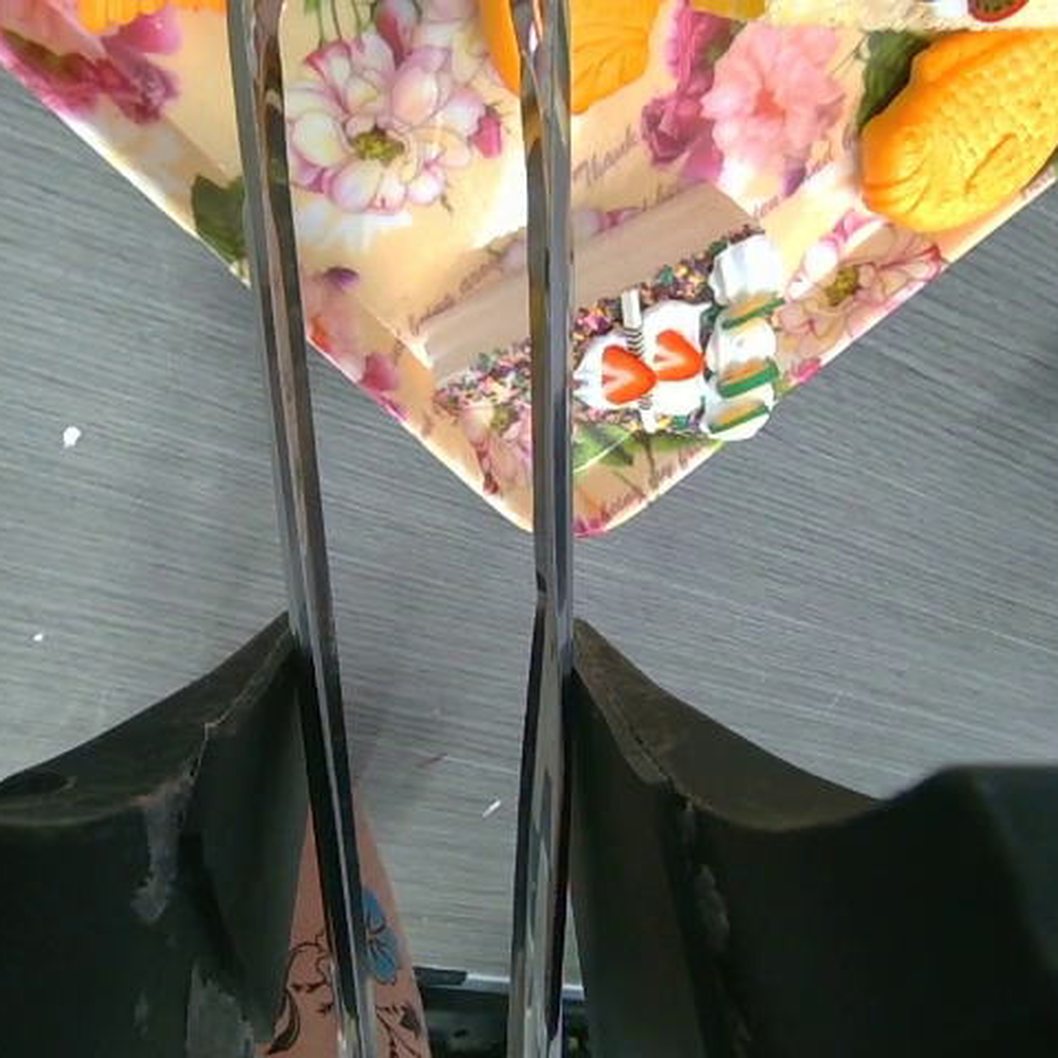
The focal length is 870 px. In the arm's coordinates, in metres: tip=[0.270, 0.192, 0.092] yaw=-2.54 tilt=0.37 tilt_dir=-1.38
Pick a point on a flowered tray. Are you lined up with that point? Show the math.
Flowered tray: at (743, 115)
Going straight down, the gripper lands at: (392, 442)
Offset right in the image: about 0.077 m
Offset up in the image: about 0.075 m
Image right, in the arm's axes = (cos(yaw), sin(yaw)) = (cos(-2.54), sin(-2.54)) = (-0.824, -0.566)
Image up, in the arm's axes = (-sin(yaw), cos(yaw)) = (0.566, -0.824)
Move = offset right * image right + offset up * image up = 0.077 * (-0.824, -0.566) + 0.075 * (0.566, -0.824) = (-0.021, -0.105) m
New position = tip + move = (0.270, 0.192) + (-0.021, -0.105) = (0.249, 0.087) m
Length of the move = sqrt((-0.021)^2 + (-0.105)^2) = 0.107 m
Lined up (within 0.02 m)? 0.107 >= 0.02, so no
